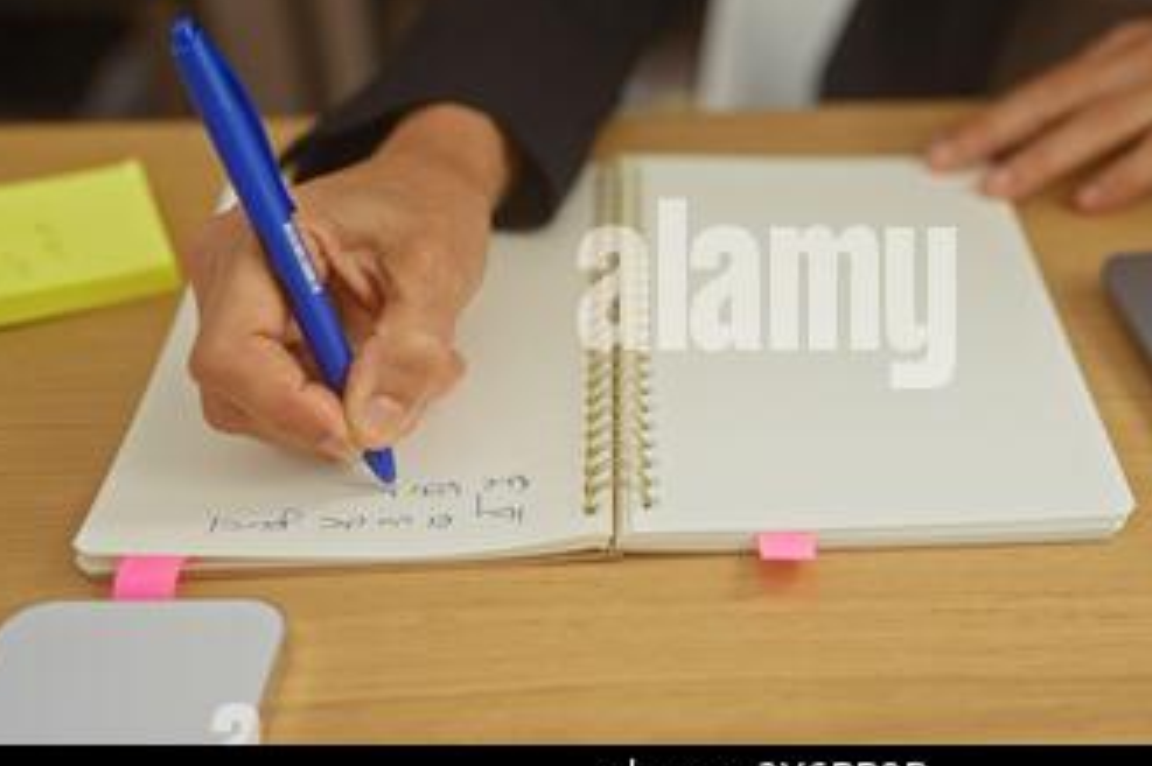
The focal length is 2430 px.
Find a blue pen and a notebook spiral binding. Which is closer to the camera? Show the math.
Blue pen: pixel (267, 208), depth ≈ 68.8 cm
Notebook spiral binding: pixel (621, 372), depth ≈ 76.0 cm
Depths: 68.8 < 76.0
Closer to the camera: blue pen
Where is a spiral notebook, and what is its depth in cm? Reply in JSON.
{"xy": [684, 389], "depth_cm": 75.2}
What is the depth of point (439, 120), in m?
0.841
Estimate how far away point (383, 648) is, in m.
0.674
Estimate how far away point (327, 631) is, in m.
0.680
